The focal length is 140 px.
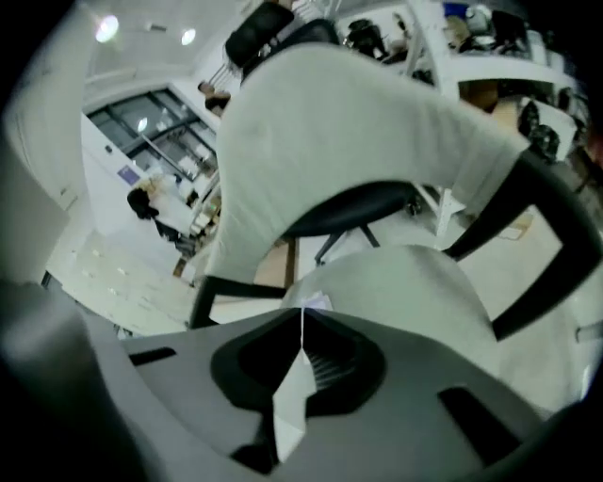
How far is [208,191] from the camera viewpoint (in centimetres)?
195.7

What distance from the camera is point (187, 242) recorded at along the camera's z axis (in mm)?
1942

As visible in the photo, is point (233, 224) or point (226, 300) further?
point (226, 300)

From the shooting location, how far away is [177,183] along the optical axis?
2.223 m

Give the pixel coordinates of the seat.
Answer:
(423, 293)

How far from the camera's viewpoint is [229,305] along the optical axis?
1.196 metres

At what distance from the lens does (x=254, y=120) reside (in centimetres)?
19.5

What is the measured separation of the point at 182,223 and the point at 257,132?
3054 millimetres

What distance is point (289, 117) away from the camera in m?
0.186

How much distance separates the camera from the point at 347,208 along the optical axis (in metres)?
0.354

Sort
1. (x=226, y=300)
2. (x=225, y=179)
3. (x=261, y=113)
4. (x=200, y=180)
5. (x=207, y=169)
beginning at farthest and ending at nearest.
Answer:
(x=207, y=169)
(x=200, y=180)
(x=226, y=300)
(x=225, y=179)
(x=261, y=113)

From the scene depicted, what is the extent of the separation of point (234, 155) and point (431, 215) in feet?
2.875

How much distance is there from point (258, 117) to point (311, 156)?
11.6 centimetres

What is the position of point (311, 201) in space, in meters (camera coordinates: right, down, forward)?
(0.019, -0.077, 0.293)

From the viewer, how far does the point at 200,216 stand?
1716 mm

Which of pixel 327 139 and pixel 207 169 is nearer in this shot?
pixel 327 139

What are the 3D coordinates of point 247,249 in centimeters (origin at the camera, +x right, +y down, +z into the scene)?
(-13.1, 2.8, 32.2)

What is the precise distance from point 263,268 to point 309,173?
92.0 cm
